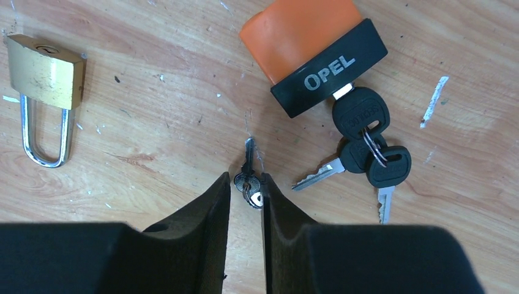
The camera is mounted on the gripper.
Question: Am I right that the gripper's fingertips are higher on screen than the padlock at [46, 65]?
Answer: no

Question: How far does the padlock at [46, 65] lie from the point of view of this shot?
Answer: about 0.12m

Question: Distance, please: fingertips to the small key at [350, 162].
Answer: about 0.06m

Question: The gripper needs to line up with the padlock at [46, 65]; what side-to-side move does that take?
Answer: left: 0.09m

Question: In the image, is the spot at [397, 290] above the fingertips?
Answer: no

